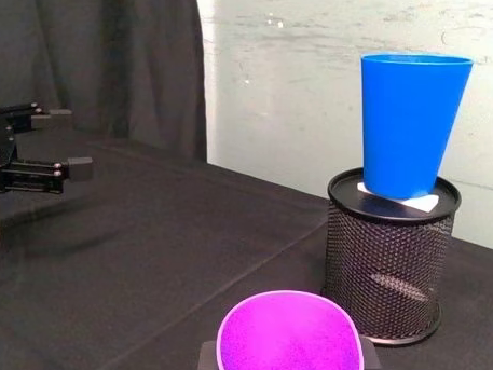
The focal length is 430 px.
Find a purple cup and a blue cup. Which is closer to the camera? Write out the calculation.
Purple cup: at (290, 358), depth ≈ 17.2 cm
Blue cup: at (412, 91), depth ≈ 22.9 cm
Depths: 17.2 < 22.9
Answer: purple cup
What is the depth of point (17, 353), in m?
0.278
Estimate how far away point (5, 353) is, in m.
0.278
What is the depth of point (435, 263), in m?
0.264
